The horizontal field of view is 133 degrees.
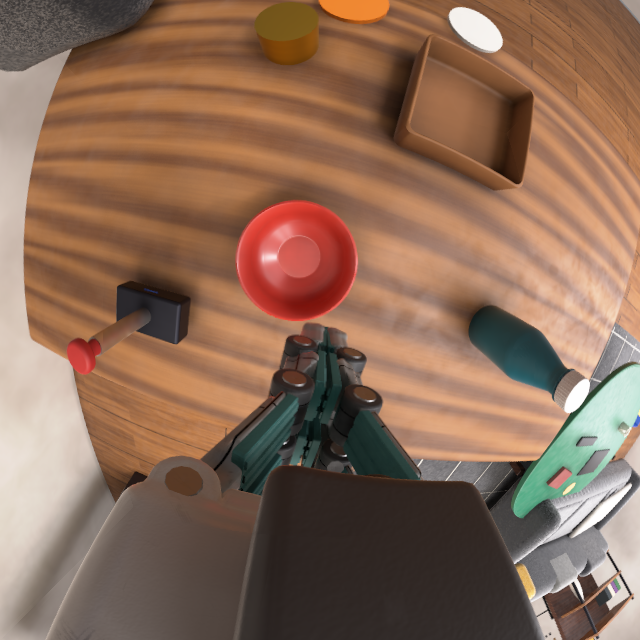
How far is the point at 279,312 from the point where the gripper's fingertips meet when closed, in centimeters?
12.3

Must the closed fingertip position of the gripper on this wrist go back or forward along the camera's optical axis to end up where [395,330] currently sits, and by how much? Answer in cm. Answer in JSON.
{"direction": "forward", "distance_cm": 16.8}

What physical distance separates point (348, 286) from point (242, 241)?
103 millimetres

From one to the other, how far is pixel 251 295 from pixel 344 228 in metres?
0.103

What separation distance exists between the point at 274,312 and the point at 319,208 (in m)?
0.103

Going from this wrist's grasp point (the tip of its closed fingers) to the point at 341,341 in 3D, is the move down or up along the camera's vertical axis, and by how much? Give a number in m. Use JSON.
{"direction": "up", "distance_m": 0.020}

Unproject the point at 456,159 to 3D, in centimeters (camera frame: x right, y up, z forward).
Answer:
(13.4, 15.8, 21.7)

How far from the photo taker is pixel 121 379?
1.119 ft

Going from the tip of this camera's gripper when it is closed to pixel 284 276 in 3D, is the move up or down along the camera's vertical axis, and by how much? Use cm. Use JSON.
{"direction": "up", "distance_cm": 7.6}

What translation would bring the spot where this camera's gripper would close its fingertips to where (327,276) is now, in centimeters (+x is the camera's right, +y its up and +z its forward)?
(1.1, 7.5, 13.3)

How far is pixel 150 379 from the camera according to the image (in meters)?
0.339

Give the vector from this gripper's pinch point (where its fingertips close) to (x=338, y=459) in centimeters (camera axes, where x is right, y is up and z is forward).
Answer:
(1.0, -2.3, -5.0)

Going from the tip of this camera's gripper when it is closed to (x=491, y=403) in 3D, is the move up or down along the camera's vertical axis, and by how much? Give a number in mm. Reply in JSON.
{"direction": "down", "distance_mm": 98}

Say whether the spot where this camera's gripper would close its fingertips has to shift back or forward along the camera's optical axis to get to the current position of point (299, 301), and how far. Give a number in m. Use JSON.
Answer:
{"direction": "forward", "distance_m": 0.133}

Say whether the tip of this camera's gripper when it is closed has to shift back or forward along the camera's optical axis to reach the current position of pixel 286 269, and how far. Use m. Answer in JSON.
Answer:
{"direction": "forward", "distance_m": 0.137}

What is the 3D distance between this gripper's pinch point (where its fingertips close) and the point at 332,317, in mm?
167

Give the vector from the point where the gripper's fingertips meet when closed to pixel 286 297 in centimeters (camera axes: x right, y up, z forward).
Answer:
(-3.1, 5.3, 13.4)

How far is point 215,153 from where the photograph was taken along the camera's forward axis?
9.72 inches

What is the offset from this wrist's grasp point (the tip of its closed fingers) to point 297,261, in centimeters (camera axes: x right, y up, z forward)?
(-2.0, 9.1, 13.5)

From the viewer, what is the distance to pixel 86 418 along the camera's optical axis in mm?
1363
